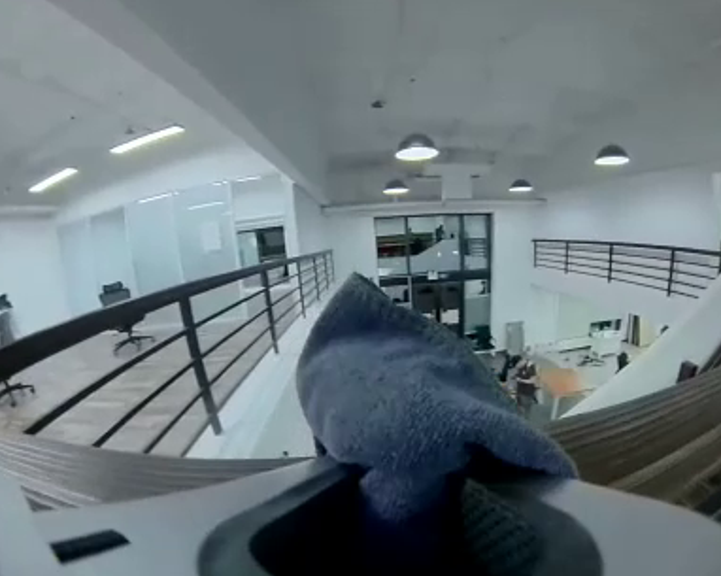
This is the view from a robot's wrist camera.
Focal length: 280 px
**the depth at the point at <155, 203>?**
about 5.18 meters

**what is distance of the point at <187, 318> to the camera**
about 1.57 meters

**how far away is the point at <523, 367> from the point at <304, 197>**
about 5.87 meters

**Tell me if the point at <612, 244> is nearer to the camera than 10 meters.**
yep

